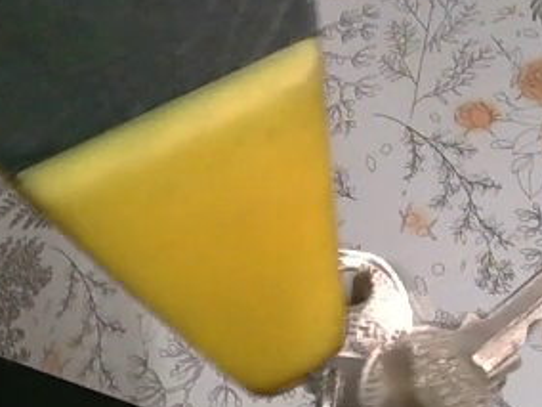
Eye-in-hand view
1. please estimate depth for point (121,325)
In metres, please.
Approximately 0.390 metres.
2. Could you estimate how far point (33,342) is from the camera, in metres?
Point (33,342) sits about 0.407 metres away.
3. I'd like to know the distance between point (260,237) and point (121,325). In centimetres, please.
It comes to 32.2 centimetres.
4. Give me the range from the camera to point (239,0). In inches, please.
Depth: 3.2 inches.
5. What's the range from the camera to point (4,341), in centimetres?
I'd say 41.5 centimetres.
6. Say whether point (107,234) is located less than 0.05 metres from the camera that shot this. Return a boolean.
false
